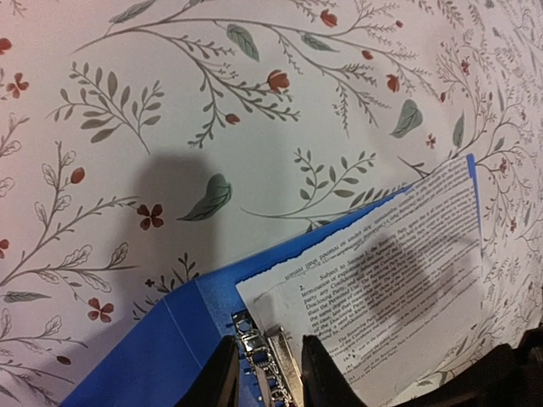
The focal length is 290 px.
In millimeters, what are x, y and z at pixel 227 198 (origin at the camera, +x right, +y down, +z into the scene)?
(-19, 0, 133)

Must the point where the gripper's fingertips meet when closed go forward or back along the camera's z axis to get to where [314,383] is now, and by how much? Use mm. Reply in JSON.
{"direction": "back", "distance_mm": 25}

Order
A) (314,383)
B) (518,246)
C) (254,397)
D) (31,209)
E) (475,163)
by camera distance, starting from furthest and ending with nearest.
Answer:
(518,246)
(475,163)
(254,397)
(31,209)
(314,383)

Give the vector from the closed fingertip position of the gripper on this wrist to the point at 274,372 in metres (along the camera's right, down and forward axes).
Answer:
(0.002, 0.044, 0.048)

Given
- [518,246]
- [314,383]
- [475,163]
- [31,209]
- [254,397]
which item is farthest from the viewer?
[518,246]

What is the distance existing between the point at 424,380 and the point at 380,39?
291mm

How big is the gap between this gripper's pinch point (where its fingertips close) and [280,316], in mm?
52

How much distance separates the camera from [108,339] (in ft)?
0.390

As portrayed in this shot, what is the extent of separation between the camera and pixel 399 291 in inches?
6.95

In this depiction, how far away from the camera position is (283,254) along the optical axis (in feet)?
0.475

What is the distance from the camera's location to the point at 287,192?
0.467 feet

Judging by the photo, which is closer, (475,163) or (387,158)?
(387,158)

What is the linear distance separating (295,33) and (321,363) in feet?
0.485

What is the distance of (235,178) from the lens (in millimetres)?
133

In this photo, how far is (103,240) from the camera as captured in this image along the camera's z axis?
11.5 cm

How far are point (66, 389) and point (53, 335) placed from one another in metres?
0.038

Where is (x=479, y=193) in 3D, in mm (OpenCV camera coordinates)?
(181, -5, 204)

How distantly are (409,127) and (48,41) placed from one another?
0.208 m

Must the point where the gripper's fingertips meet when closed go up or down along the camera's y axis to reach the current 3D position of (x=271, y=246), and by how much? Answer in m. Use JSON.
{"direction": "up", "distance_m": 0.029}

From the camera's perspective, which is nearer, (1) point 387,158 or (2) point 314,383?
(2) point 314,383

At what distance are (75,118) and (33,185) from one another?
36mm

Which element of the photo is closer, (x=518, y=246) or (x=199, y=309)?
(x=199, y=309)

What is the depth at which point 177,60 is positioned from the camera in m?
0.118

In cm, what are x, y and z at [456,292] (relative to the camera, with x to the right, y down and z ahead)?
(16.0, 8.0, 20.4)

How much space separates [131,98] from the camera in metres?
0.113

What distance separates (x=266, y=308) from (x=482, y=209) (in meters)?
0.206

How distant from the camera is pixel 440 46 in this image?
0.568 ft
